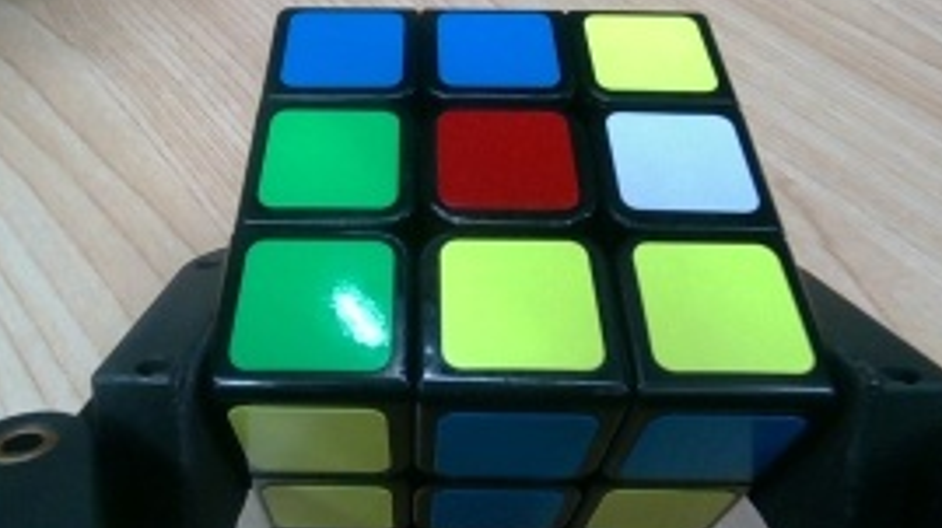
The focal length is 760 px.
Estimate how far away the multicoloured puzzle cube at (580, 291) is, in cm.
6.6
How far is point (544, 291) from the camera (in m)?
0.066
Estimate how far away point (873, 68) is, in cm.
16.9
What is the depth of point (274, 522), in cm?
8.5
